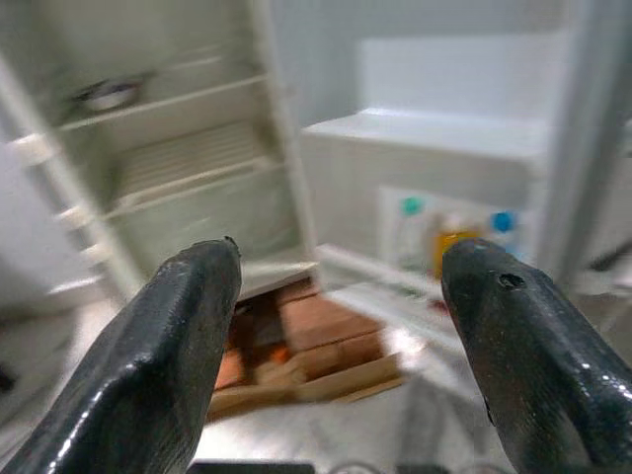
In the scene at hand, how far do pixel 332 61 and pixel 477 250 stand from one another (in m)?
0.511

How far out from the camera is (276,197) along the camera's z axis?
0.875m

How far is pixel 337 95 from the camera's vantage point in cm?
55.5

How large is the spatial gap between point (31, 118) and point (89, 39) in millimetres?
365

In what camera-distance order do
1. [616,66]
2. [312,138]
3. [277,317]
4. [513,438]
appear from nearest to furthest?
[513,438], [616,66], [312,138], [277,317]

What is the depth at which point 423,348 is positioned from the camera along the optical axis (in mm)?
967

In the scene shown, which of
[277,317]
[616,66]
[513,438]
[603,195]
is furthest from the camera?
[277,317]

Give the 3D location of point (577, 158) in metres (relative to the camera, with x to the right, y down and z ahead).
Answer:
(0.261, -0.079, 0.394)

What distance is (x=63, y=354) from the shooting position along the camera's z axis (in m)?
1.122

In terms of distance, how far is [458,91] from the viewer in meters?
0.456

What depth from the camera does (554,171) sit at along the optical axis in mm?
371

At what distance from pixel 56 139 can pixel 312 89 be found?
1.346 ft

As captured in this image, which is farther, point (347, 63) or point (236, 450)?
point (236, 450)

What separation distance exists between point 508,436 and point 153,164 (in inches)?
35.86

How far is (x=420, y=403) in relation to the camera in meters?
0.873

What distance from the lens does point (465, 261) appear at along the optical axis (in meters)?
0.089

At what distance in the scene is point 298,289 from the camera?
3.027ft

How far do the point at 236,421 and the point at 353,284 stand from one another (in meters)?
0.455

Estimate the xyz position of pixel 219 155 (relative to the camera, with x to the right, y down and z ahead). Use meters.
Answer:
(-0.210, -0.177, 0.857)

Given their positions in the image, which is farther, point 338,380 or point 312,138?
point 338,380

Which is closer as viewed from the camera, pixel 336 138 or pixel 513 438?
pixel 513 438

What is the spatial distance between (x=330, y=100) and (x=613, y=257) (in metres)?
0.465

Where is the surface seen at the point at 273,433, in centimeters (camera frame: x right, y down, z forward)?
(-9.6, 42.8, 86.8)
